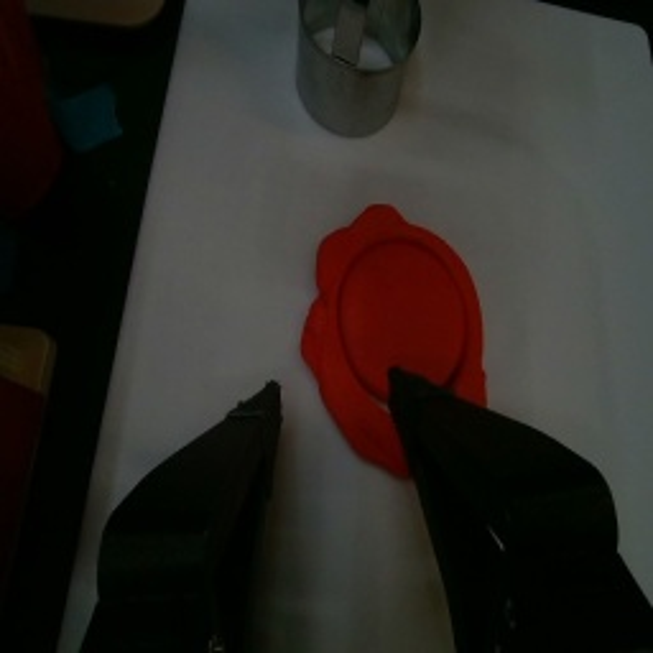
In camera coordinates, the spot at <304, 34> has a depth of 7 inches.
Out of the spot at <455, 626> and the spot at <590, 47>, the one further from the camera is the spot at <590, 47>.
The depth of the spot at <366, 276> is 7 inches.
